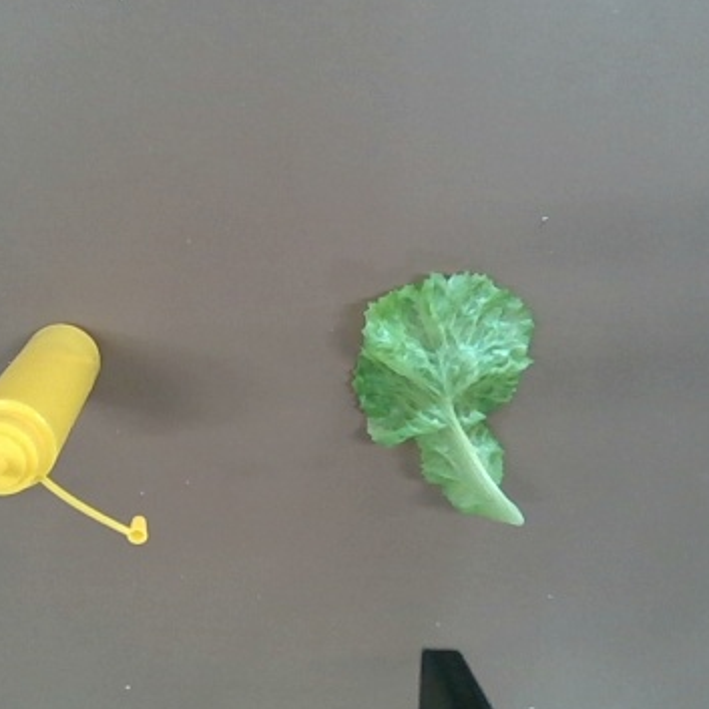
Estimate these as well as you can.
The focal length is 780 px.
### If the lettuce leaf were nudged slightly to the left from the camera's view, would the lettuce leaf and the yellow squeeze bottle near <11, 438> end up closer together or further apart?
Closer together

### To fix the centring error on the yellow squeeze bottle near <11, 438>, should the camera be rotated right or left?
Left

